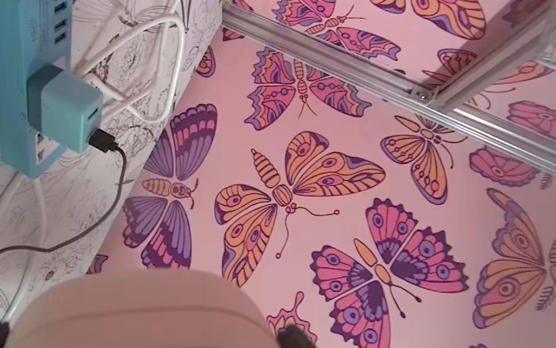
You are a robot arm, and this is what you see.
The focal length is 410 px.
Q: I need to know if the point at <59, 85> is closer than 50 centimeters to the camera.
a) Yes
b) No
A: a) Yes
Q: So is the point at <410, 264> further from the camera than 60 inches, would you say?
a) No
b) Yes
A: a) No
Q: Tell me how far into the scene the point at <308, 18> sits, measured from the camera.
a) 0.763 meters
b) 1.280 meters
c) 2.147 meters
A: a) 0.763 meters
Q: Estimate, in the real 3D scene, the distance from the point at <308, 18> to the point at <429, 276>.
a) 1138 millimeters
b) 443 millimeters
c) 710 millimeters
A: b) 443 millimeters
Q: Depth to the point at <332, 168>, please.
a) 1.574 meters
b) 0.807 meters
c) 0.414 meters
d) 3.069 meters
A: b) 0.807 meters
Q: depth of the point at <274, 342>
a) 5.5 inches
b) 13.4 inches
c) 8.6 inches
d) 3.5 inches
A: d) 3.5 inches
